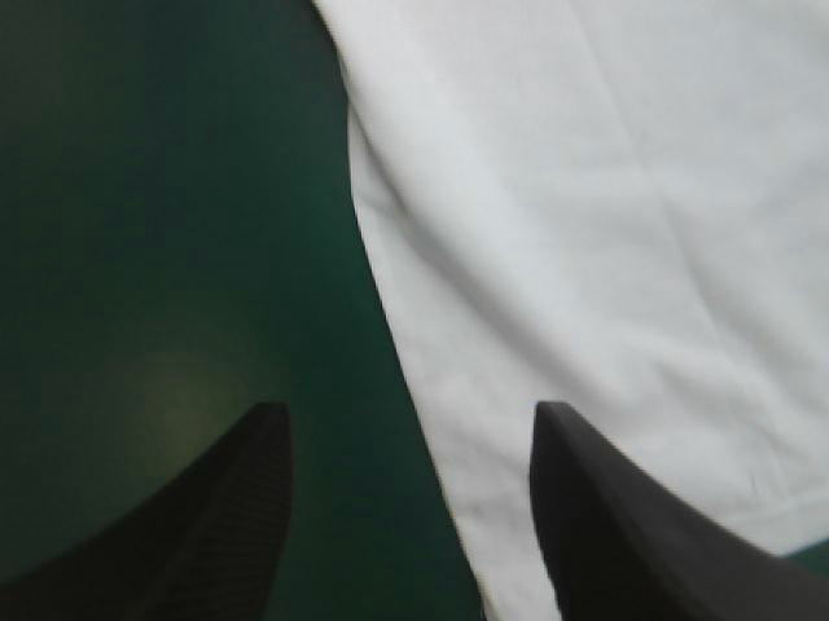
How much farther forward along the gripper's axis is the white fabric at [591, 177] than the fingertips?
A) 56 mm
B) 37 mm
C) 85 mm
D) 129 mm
D) 129 mm
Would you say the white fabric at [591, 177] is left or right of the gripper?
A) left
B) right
B) right
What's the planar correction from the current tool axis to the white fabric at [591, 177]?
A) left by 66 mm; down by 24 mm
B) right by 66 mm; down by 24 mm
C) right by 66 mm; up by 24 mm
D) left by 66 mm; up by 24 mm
C) right by 66 mm; up by 24 mm
